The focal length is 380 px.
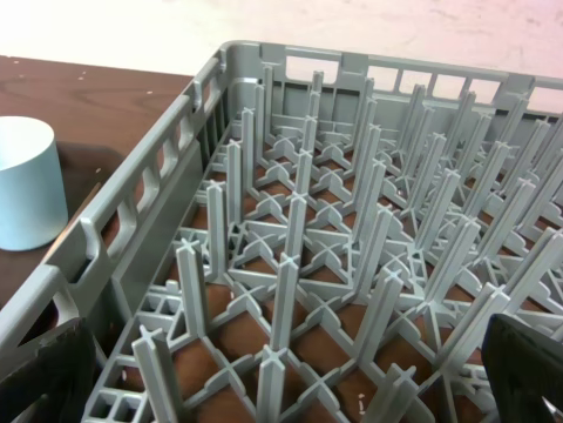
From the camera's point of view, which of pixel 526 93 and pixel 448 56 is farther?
pixel 448 56

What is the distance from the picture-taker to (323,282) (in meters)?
0.281

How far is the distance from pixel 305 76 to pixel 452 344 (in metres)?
0.355

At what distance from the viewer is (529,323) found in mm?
268

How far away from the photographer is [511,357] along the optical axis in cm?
7.8

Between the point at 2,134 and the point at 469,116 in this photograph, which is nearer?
the point at 2,134

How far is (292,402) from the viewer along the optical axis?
8.78 inches

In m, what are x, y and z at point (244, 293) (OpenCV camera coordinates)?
(-0.025, 0.056, 0.262)

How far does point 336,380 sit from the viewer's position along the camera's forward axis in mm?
230

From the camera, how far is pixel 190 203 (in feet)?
1.106

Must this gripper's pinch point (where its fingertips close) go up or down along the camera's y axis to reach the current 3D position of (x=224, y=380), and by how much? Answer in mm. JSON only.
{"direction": "down", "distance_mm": 64}

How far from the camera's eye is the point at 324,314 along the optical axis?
0.850ft

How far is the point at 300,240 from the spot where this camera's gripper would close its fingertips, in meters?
0.161

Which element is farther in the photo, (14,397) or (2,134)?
(2,134)

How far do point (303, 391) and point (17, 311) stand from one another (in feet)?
0.508

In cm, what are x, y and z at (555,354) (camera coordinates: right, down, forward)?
(5.1, 2.7, 7.0)

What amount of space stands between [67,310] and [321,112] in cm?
36.1

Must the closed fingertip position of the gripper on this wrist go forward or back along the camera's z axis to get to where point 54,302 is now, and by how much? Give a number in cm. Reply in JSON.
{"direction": "forward", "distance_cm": 8.2}

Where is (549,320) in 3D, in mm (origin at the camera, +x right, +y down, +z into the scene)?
(192, 78, 266)

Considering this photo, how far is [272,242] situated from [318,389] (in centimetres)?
12.2

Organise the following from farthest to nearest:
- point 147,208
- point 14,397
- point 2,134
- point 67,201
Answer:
point 67,201 > point 2,134 > point 147,208 > point 14,397

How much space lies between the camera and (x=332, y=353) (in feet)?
0.820

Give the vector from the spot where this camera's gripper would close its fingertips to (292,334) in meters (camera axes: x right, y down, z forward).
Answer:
(0.006, 0.046, 0.155)

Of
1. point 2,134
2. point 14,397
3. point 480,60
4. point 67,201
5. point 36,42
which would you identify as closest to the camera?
point 14,397

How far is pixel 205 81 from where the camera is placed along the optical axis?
0.355 m

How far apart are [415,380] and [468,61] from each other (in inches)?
19.02

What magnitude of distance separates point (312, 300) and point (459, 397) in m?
0.107
